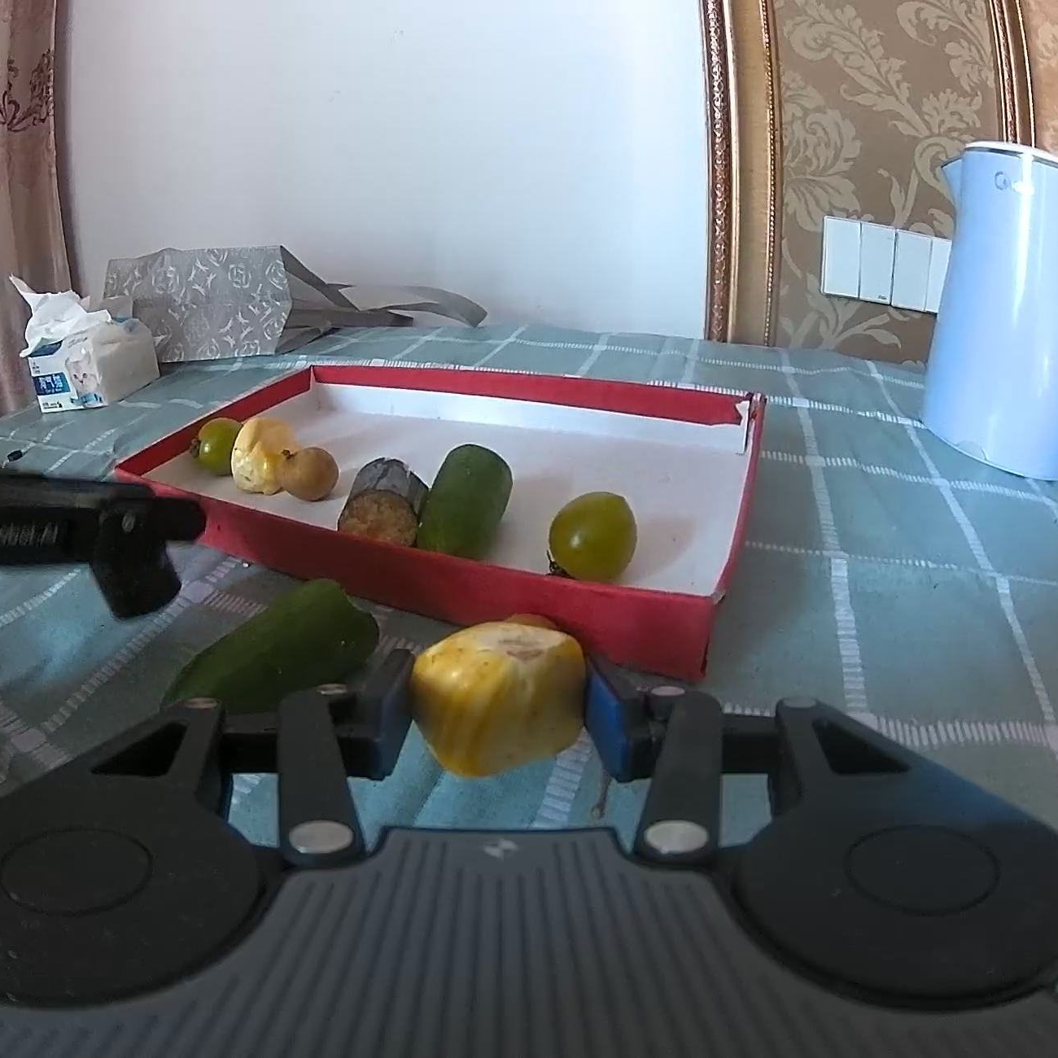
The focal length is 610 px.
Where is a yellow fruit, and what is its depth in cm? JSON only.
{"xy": [496, 692], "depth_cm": 10.6}
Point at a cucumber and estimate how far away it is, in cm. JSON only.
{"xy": [465, 509], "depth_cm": 24.8}
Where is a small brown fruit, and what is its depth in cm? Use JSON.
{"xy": [306, 472], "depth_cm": 29.7}
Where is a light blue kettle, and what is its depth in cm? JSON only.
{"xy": [1012, 387], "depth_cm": 29.9}
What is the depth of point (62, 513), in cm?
13.4
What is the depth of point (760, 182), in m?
0.539
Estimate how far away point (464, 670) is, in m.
0.108
